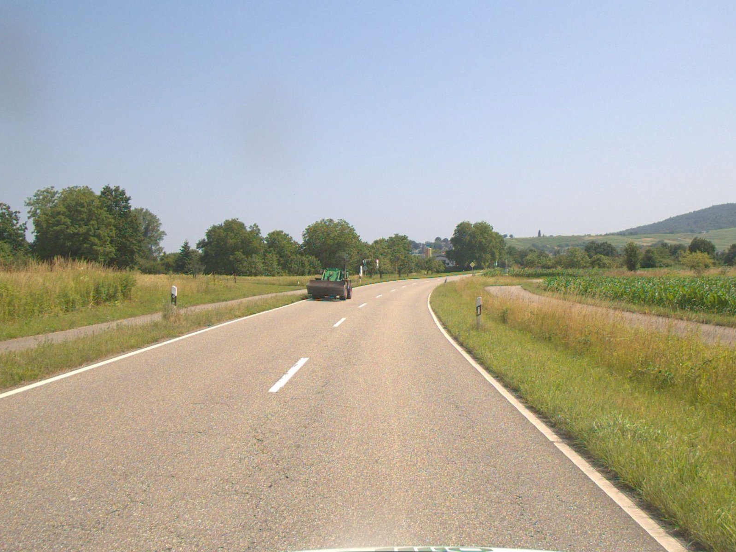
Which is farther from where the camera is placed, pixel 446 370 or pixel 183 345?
pixel 183 345

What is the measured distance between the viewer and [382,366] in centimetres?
1280

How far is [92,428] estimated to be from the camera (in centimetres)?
734

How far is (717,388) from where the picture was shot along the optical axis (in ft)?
27.2

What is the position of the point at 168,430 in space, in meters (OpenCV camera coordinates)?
(-1.95, 1.44, 7.33)

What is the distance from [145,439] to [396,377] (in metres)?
5.16

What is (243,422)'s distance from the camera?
779cm

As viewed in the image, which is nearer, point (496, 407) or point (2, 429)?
point (2, 429)

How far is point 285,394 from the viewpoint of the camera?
379 inches

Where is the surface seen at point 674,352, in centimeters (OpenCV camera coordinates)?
(430, 102, 1028)

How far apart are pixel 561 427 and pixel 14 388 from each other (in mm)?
6747

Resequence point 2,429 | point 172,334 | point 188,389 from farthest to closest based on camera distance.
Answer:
point 172,334
point 188,389
point 2,429

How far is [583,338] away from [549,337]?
260cm

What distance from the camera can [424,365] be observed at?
43.3 ft

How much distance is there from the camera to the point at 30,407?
27.7 feet

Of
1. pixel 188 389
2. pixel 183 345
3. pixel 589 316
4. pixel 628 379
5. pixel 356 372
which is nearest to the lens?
pixel 188 389

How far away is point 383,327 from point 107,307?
12.2 metres

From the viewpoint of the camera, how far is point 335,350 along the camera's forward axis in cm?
1529

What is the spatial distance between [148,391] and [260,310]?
1779 cm

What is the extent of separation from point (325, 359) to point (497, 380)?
3.67 m

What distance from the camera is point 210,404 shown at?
8.80m

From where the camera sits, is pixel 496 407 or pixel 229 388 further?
pixel 229 388

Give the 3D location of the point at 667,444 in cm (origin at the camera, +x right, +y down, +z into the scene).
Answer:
(253, 135, 620)
